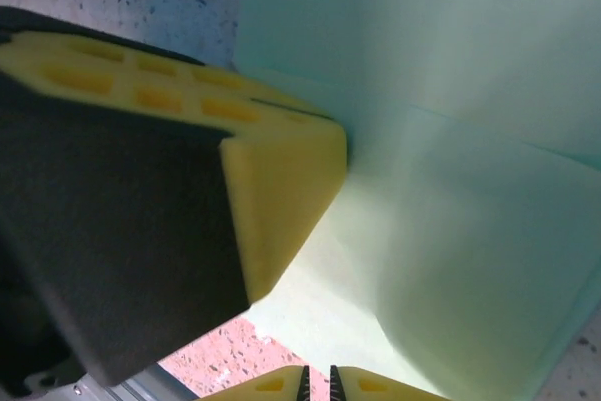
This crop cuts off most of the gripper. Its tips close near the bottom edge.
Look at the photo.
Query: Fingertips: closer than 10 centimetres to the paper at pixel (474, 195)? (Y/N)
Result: Y.
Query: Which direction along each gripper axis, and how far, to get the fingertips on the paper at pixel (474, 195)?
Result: Right by 3.1 centimetres, then up by 4.5 centimetres, then forward by 0.7 centimetres.
